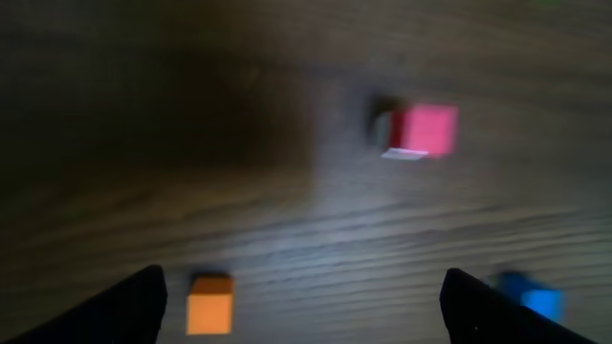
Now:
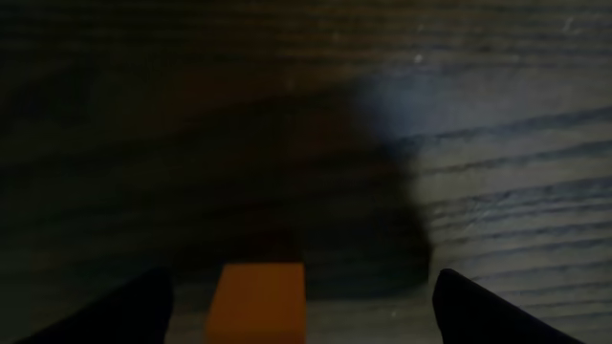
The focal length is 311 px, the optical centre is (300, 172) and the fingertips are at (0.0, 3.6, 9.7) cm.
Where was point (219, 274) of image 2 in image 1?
[195, 279]
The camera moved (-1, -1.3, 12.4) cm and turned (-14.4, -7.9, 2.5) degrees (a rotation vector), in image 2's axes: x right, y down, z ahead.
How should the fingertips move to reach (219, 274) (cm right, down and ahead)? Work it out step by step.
Match in image 1: (195, 279)
Lens distortion: small
Without the rotation = (195, 279) rotated by (14.4, 7.9, -2.5) degrees = (248, 198)
Disparity in y = 198 - 274 = -76 px
Pixels from centre = 198 - 172 = 26 px
Depth = (focal length × move down - pixels from centre × move ahead) / disparity = (311 × (-1.3) - 26 × 12.4) / (-76) = (-404.3 - 322.4) / (-76) = -726.7 / (-76) = 9.6 cm
Right of the camera = (x - centre x) × depth / focal length = (219 - 300) × 9.6 / 311 = -2.5 cm
Down from the camera = (y - centre y) × depth / focal length = (274 - 172) × 9.6 / 311 = 3.1 cm
Offset = (right, down, depth) - fingertips = (-2.5, 3.1, 9.6) - (0.0, 3.6, 9.7) = (-2.5, -0.5, -0.1) cm
Would closing now pinch that exact spot? maybe
